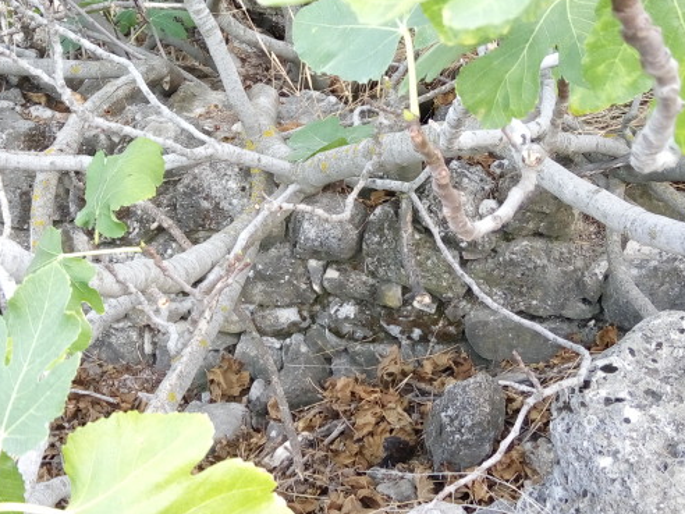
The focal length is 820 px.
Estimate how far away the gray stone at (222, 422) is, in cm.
306.4
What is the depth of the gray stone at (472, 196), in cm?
285.5
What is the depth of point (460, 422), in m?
2.568
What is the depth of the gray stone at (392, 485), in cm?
262.9
